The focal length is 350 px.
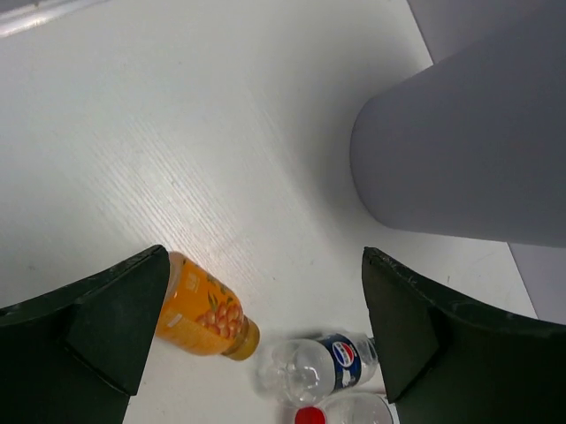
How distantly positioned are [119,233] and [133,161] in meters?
0.07

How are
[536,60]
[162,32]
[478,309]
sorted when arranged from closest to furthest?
[478,309] < [536,60] < [162,32]

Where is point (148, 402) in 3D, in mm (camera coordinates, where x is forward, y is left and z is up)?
(306, 114, -166)

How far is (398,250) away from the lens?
0.47 metres

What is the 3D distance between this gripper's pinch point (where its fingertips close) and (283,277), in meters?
0.24

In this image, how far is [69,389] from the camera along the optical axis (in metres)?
0.08

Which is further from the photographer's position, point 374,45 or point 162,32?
point 374,45

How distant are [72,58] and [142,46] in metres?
0.06

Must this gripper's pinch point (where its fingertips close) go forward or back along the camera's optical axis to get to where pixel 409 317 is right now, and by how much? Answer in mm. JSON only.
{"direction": "back", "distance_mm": 55}

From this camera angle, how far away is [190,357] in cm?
32.6

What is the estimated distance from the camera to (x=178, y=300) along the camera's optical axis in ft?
0.82

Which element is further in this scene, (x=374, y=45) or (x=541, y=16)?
(x=374, y=45)

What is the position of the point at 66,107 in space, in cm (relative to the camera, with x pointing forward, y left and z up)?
(28.1, 17.1, 8.8)

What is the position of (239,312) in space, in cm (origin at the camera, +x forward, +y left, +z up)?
(29.7, 3.2, -8.3)

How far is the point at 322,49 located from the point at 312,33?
0.070ft

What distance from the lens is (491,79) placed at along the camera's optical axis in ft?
0.88

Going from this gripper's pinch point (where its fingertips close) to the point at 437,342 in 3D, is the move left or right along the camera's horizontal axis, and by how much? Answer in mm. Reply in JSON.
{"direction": "right", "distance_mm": 42}

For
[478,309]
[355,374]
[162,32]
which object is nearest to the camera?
[478,309]

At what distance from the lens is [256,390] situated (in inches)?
14.14

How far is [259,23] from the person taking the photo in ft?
1.23

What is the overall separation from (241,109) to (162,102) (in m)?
0.08

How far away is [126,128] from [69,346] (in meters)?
0.26

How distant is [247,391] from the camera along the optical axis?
0.35 meters

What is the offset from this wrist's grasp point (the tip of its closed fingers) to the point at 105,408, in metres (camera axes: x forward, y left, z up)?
(-0.053, 0.043, -0.038)

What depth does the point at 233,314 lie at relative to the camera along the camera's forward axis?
289 millimetres

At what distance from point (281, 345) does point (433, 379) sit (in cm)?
30.1

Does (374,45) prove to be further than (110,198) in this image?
Yes
